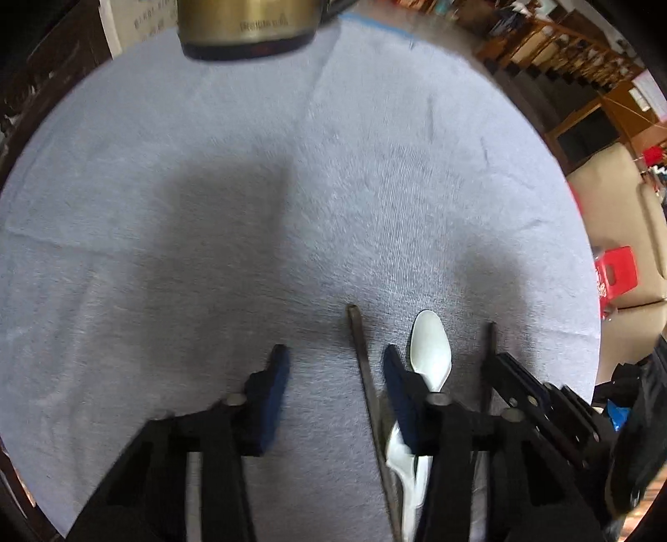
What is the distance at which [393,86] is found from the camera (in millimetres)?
187

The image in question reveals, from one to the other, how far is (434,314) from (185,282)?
0.145m

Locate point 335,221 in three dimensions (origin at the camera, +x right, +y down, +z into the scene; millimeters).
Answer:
(2, -38, 145)

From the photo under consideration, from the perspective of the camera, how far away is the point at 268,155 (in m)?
0.144

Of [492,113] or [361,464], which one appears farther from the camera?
[492,113]

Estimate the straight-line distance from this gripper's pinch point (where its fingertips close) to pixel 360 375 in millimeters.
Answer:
20

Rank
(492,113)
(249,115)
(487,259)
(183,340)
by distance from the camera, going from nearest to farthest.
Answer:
1. (183,340)
2. (249,115)
3. (487,259)
4. (492,113)

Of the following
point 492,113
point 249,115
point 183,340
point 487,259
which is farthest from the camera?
point 492,113

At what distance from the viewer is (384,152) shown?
0.539 feet

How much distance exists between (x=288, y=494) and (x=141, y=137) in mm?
259

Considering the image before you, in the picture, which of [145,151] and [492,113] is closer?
[145,151]

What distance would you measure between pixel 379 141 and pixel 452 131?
9.1 cm

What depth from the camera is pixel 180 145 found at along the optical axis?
5.20 inches

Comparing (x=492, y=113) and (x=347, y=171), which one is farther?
(x=492, y=113)

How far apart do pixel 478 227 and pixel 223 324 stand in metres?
0.188

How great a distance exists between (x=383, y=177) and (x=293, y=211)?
6.6 centimetres

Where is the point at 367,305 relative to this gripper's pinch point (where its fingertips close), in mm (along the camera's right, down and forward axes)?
(20, -24, 10)

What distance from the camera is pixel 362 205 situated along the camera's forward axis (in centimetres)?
15.1

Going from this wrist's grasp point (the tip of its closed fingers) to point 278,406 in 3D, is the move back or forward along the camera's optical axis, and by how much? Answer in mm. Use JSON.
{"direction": "back", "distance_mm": 42}

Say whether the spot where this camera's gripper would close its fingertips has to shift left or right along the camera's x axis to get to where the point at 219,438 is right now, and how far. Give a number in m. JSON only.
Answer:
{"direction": "left", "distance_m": 0.032}

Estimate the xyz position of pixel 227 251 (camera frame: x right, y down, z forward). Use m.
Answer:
(-0.056, -0.019, 0.129)

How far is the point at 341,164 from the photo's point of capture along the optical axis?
0.154 m

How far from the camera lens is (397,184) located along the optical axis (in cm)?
16.1

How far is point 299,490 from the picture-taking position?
0.112m

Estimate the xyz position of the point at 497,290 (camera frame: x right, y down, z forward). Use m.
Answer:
(0.126, 0.003, 0.166)

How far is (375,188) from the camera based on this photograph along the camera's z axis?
0.156 metres

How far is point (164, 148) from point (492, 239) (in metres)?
0.255
